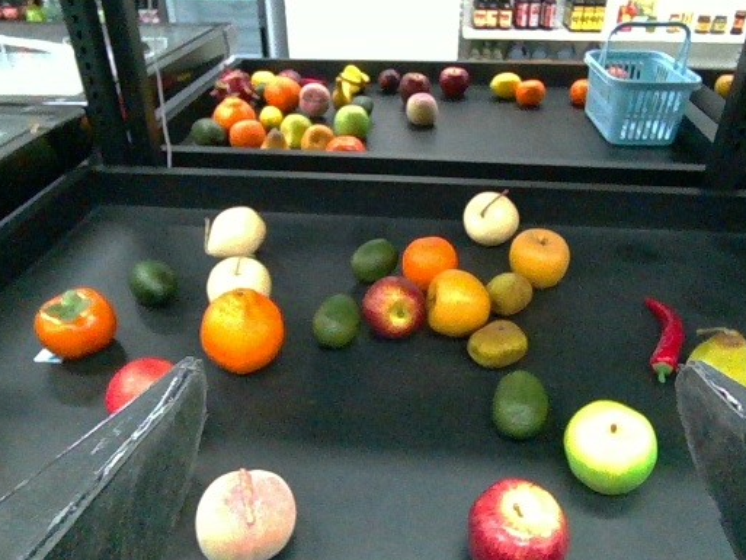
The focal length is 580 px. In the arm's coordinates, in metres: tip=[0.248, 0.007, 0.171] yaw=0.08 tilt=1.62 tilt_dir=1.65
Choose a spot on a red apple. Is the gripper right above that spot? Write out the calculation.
Red apple: pixel (516, 533)
Where the gripper would land: below the picture
Error right in the picture ≈ 0.083 m
Error up in the picture ≈ 0.223 m
Picture right, in the arm's axes = (cos(yaw), sin(yaw)) = (cos(0.08), sin(0.08)) = (0.997, 0.080)
Picture up, in the arm's axes = (-sin(yaw), cos(yaw)) = (-0.080, 0.997)
Move = error right × picture right + error up × picture up = 0.083 × (0.997, 0.080) + 0.223 × (-0.080, 0.997) = (0.065, 0.229) m
Target = tip + move = (0.248, 0.007) + (0.065, 0.229) = (0.313, 0.236) m
Length of the move = √(0.065² + 0.229²) = 0.238 m
Lined up (within 0.02 m)? 0.238 ≥ 0.02, so no
